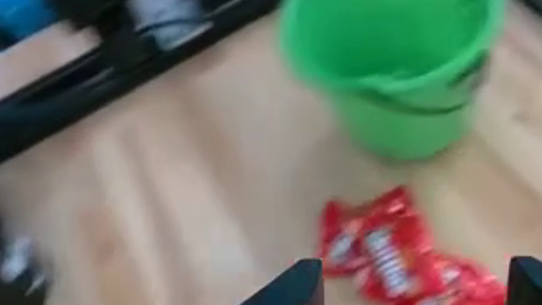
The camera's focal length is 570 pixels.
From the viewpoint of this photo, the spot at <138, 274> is 520 mm away.
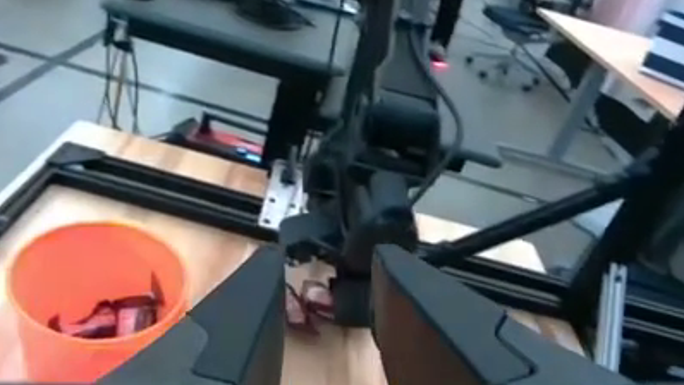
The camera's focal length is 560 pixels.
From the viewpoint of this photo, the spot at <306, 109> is 1031 mm away.
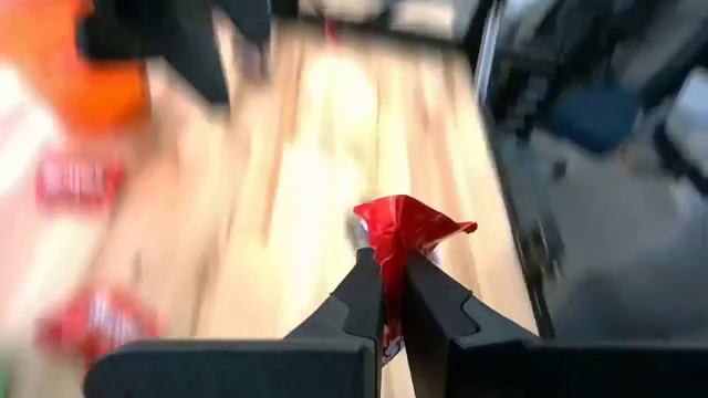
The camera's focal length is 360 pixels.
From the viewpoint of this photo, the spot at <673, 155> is 1982 mm away.
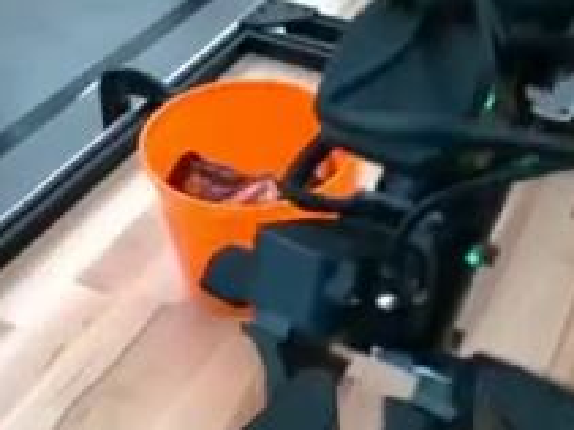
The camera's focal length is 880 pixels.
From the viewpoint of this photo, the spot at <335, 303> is 328 mm away.
